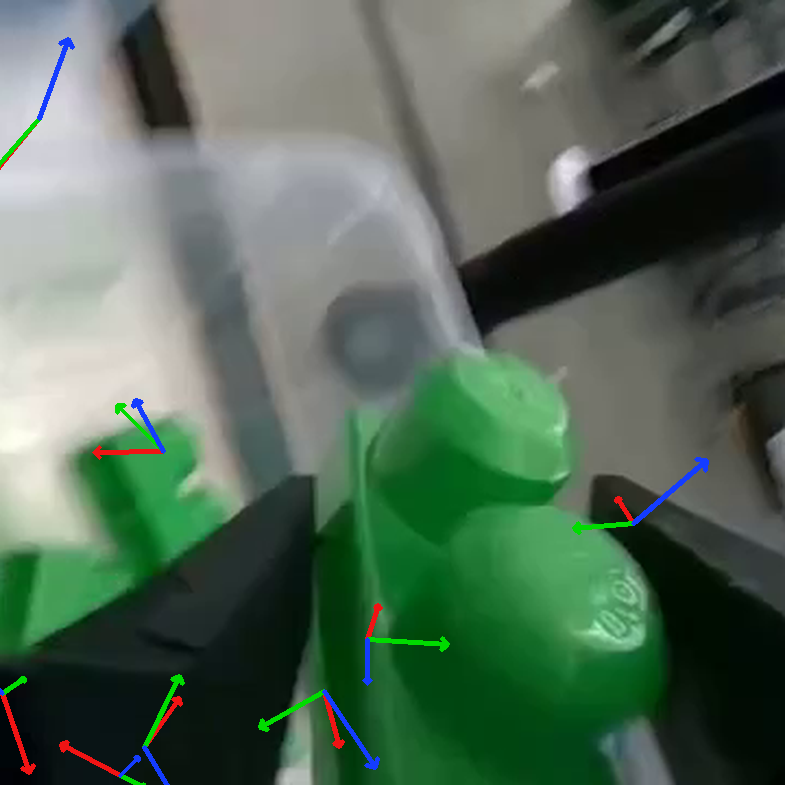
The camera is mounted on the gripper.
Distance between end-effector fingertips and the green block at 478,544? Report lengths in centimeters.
About 3.1 cm

